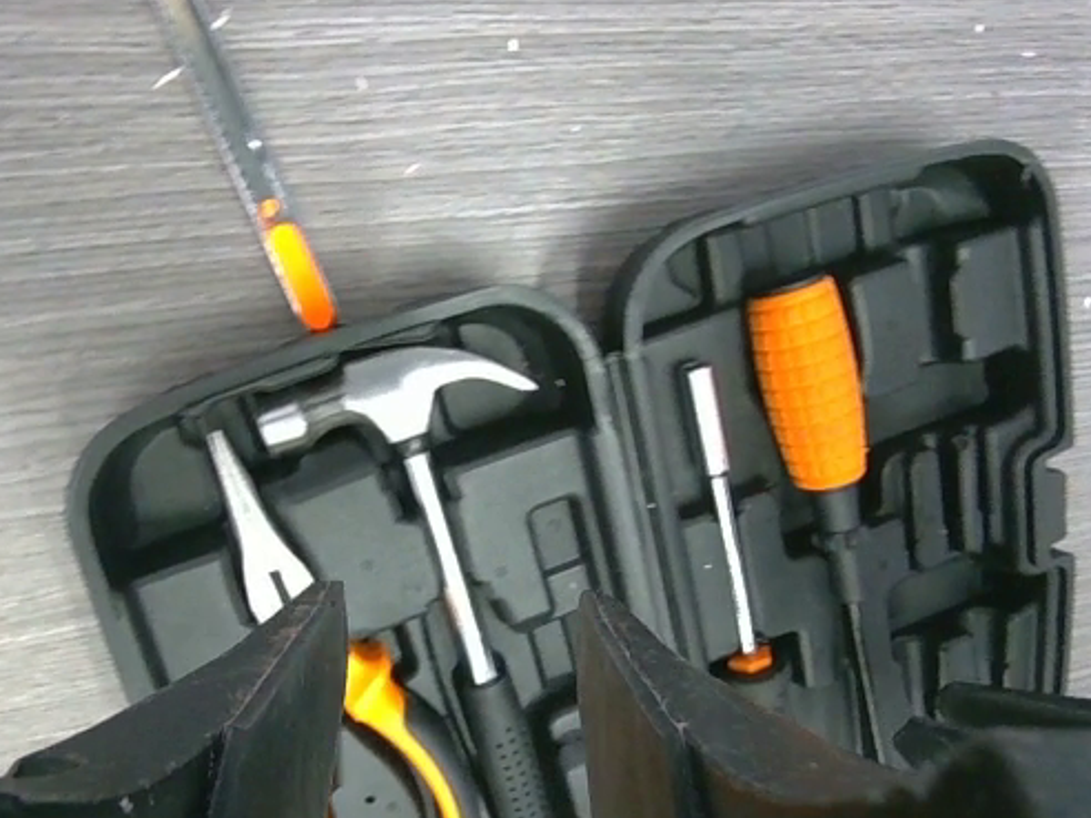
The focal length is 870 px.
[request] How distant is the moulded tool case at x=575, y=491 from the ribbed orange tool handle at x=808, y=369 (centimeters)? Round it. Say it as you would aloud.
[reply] eight centimetres
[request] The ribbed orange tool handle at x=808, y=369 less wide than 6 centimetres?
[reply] yep
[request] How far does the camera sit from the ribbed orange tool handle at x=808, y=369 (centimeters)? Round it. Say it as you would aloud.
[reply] twenty-five centimetres
